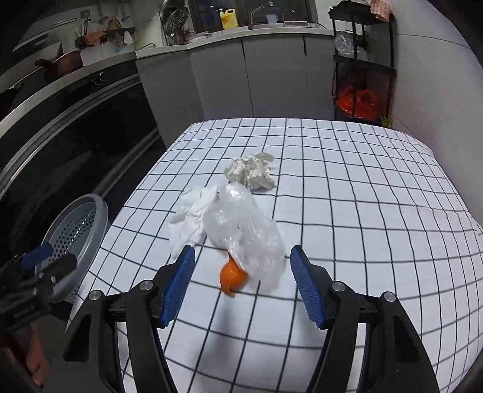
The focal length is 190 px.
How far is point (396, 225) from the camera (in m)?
0.186
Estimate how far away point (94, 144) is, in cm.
45.6
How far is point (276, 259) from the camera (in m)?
0.168
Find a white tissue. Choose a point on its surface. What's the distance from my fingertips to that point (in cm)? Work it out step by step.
Where the fingertips would meet: pixel (243, 257), depth ≈ 12.9 cm
White tissue: pixel (250, 171), depth ≈ 25.1 cm
Ahead = object depth - fingertip depth = 25.1 - 12.9 = 12.2 cm
Right of the fingertips ≈ 1.0 cm
Down from the fingertips ≈ -8.4 cm
Distance = √(ahead² + right² + down²) = √(12.2² + 1.0² + (-8.4)²) = 14.8 cm
